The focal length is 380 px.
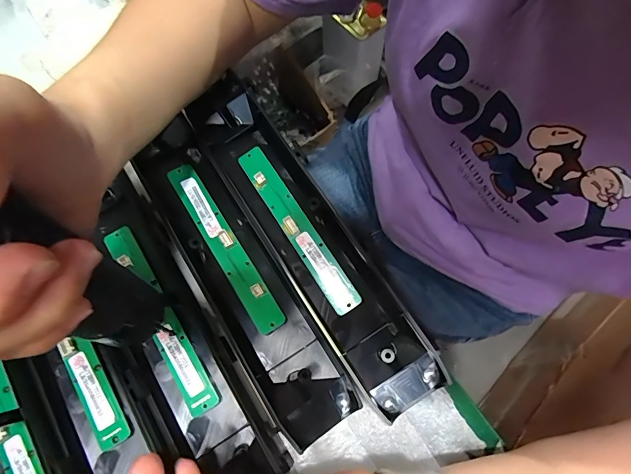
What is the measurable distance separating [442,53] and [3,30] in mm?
377

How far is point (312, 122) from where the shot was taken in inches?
40.24

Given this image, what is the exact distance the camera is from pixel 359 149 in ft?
1.617

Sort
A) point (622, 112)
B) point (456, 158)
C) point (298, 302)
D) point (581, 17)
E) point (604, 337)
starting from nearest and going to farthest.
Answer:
point (581, 17)
point (622, 112)
point (298, 302)
point (456, 158)
point (604, 337)

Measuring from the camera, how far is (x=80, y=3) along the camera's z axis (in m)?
0.348

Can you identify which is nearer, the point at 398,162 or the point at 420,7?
the point at 420,7

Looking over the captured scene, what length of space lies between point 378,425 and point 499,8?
0.243 m

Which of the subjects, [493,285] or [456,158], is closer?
[456,158]

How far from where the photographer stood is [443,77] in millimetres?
248

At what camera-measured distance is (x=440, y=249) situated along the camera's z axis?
0.390 meters

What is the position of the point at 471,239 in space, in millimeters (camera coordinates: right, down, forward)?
(146, 2, 357)

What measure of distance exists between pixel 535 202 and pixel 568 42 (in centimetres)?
10.2

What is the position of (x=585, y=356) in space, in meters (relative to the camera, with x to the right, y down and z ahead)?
(0.486, 0.215, 0.689)

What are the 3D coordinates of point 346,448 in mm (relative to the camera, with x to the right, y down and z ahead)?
(19, 130, 235)

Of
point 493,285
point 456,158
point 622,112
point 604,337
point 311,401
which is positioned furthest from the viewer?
point 604,337

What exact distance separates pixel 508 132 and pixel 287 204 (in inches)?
5.90

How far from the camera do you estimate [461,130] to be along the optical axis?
0.272 metres

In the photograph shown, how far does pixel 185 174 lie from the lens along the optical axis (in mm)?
283

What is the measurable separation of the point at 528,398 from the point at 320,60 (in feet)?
3.071

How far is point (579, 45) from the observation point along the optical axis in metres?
0.174

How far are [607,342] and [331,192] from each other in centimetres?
57.1

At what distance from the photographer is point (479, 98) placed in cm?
24.4

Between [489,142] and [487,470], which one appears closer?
[487,470]
